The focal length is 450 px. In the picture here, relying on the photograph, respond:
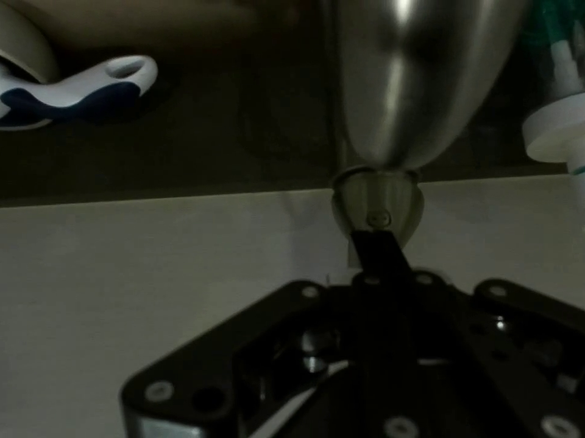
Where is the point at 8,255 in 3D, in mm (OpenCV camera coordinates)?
(-241, 31, 381)

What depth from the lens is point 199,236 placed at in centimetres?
36.3

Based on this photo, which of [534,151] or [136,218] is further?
[136,218]

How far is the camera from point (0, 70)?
1.026 ft

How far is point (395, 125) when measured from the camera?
96 millimetres

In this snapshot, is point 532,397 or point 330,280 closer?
point 532,397

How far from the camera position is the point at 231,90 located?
36.8 centimetres

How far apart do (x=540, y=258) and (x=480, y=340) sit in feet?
0.889

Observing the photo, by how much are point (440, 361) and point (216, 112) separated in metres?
0.306

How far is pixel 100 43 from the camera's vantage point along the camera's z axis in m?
0.343

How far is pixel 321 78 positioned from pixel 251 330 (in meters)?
0.291

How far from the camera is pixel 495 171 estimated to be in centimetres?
33.7

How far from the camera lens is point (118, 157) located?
0.374 m

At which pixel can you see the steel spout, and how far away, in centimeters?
(418, 73), 7.9 centimeters

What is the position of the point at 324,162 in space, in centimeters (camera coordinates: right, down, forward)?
(2.5, -4.5, 35.3)

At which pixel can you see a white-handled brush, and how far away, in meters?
[64,95], 0.311 meters

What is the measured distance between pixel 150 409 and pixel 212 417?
1.2cm

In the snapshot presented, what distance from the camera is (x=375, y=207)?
0.220 m

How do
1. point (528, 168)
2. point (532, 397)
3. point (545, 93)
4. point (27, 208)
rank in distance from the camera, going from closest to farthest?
1. point (532, 397)
2. point (545, 93)
3. point (528, 168)
4. point (27, 208)
